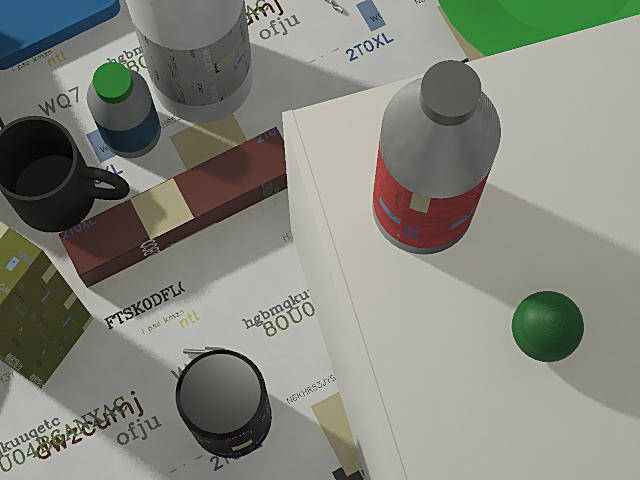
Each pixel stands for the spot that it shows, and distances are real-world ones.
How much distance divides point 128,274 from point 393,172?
0.452 m

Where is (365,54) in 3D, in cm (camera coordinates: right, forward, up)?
(4.0, 119.1, 16.2)

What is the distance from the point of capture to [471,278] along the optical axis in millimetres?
850

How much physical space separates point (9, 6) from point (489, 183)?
0.534m

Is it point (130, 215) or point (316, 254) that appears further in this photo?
point (130, 215)

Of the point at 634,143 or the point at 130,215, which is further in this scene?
the point at 130,215

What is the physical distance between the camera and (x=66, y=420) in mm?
1105

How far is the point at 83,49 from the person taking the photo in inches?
46.96

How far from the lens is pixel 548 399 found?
0.829m

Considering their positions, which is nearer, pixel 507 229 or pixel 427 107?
pixel 427 107

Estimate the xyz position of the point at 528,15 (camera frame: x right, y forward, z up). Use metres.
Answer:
(0.183, 1.197, 0.197)

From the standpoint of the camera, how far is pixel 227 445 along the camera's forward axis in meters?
1.015

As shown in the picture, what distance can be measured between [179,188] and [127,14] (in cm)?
18.6

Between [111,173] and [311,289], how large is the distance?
0.184 metres

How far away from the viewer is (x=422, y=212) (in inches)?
30.29

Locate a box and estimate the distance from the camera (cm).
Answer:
(177, 208), 111.1 cm

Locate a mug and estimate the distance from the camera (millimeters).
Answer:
(44, 168), 1159 millimeters

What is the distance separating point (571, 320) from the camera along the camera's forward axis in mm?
802

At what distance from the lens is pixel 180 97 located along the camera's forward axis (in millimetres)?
1122
